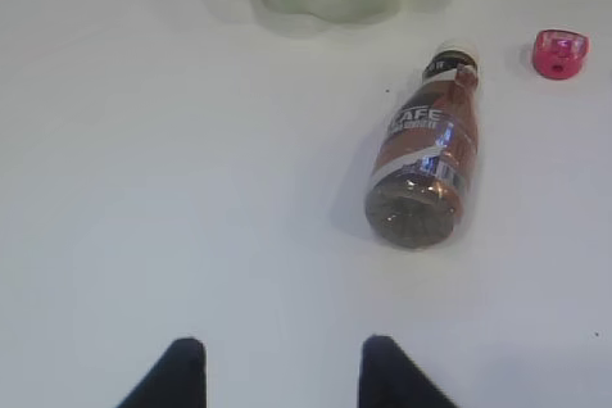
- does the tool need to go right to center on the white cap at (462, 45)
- yes
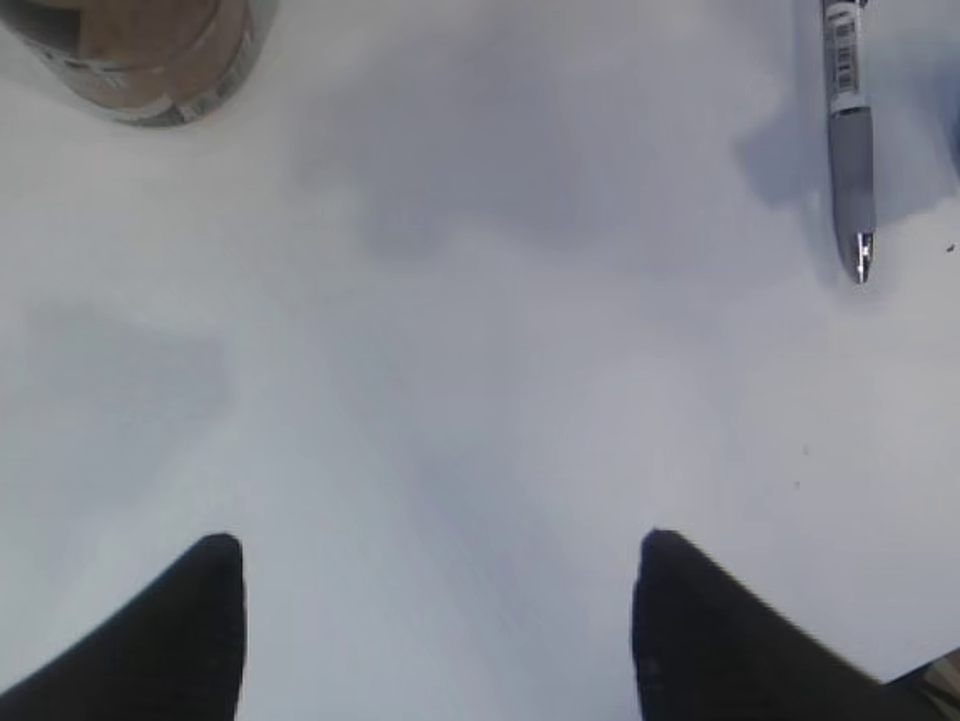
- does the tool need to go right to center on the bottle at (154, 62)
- no
